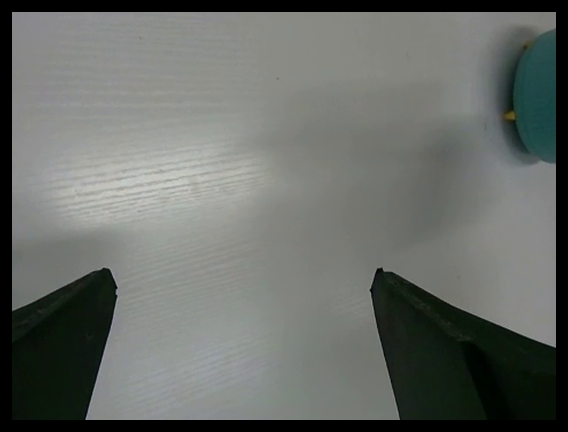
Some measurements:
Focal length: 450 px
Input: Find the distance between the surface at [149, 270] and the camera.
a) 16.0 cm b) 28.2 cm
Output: b
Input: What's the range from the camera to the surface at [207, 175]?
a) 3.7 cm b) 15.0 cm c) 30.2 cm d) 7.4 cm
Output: c
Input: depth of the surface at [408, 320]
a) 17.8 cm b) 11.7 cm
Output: b
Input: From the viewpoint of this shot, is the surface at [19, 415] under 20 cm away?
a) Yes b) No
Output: a
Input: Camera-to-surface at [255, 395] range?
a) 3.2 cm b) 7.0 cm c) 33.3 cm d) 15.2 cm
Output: c
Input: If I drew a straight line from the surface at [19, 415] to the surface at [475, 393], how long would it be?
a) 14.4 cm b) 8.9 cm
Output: b
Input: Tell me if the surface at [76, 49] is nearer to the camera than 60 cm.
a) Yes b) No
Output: a
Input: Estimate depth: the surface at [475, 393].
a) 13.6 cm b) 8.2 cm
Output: b
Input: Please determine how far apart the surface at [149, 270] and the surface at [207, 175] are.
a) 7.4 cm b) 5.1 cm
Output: a
